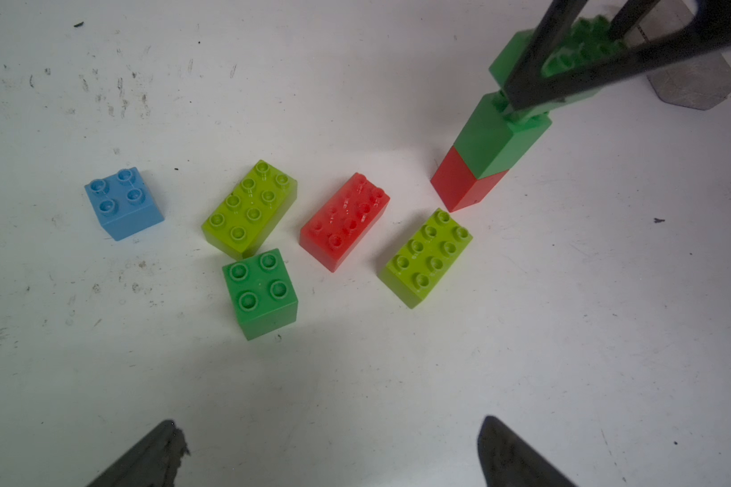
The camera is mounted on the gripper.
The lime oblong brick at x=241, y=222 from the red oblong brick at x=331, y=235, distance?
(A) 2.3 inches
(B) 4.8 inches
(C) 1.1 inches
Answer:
A
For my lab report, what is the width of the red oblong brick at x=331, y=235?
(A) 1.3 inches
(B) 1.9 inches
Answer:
A
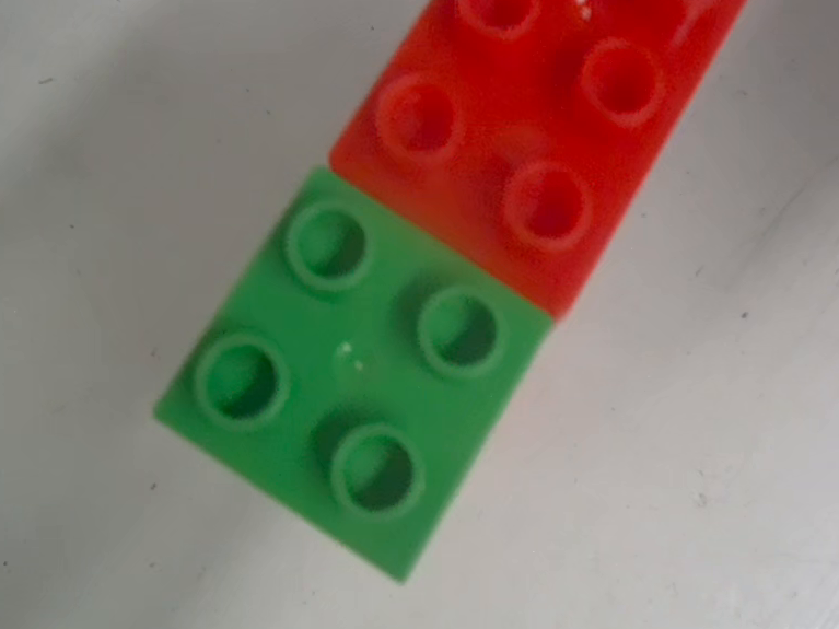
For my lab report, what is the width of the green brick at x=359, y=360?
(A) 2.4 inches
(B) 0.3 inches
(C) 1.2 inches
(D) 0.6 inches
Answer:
C
